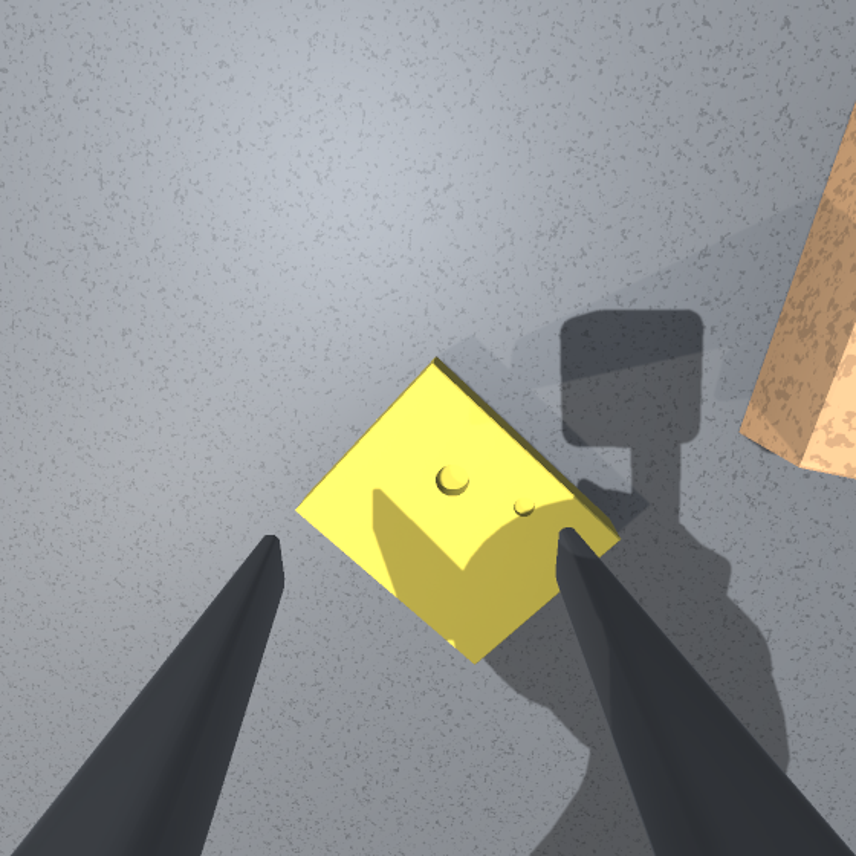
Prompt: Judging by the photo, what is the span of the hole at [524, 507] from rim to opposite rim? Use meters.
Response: 0.007

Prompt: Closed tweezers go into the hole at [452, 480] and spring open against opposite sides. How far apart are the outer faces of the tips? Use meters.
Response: 0.011

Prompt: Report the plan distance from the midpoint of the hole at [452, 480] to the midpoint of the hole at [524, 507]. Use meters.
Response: 0.025

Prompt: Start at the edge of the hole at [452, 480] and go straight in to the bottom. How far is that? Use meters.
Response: 0.006

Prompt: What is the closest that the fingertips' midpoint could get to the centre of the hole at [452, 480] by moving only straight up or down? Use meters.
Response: 0.006

